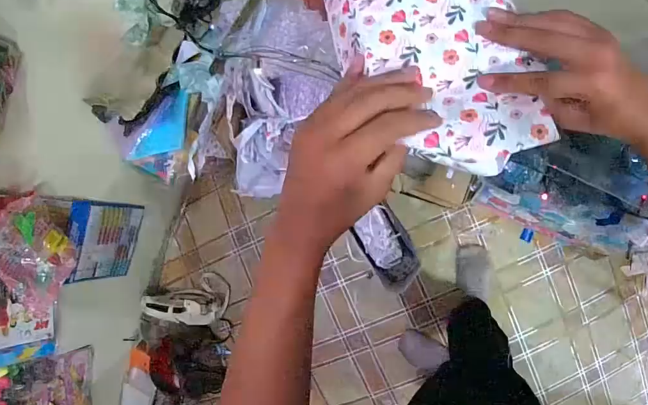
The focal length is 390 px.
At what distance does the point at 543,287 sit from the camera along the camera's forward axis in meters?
1.106

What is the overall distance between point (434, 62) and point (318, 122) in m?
0.107

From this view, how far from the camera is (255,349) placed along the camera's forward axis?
1.046ft

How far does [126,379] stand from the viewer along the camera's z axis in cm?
129.5

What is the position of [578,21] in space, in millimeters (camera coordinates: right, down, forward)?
(185, -145, 232)

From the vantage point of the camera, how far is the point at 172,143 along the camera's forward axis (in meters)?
0.869

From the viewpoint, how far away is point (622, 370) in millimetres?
1002

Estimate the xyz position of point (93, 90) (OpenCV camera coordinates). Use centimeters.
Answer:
(-60.0, -27.8, 84.0)

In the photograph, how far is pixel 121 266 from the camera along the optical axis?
119.8cm

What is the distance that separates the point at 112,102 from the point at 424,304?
107.8 centimetres

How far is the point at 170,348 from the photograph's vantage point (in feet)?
4.226

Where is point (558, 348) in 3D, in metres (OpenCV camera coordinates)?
(0.763, 0.493, 1.071)

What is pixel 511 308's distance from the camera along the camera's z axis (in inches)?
44.76

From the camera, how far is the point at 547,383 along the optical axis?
3.497 ft
